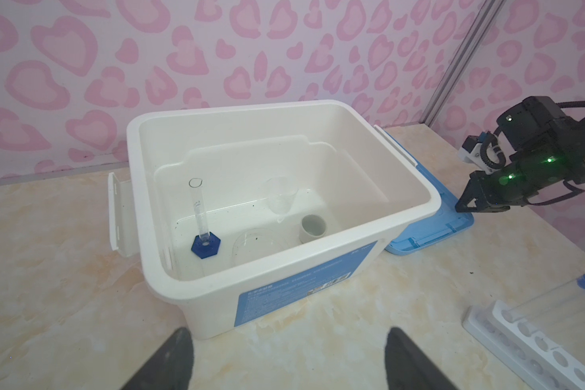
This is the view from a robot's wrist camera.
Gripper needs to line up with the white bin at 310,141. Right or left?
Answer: right
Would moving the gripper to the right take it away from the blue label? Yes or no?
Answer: yes
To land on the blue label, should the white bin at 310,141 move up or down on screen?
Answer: down
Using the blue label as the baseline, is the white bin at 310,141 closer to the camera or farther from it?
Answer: farther
